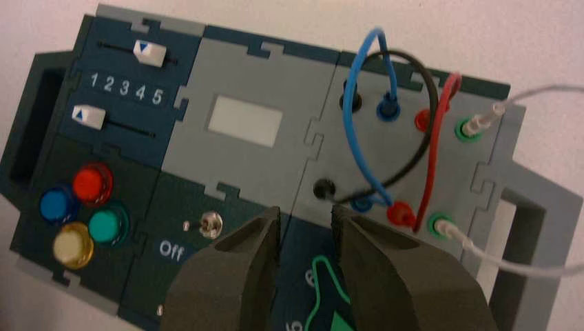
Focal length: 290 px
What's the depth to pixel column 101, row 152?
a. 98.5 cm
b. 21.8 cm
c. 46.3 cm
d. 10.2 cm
b.
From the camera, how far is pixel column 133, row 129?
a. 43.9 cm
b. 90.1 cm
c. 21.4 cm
c.
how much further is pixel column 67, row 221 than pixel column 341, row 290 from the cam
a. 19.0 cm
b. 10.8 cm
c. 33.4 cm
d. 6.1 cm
d.
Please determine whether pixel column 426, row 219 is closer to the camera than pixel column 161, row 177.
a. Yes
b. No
a.
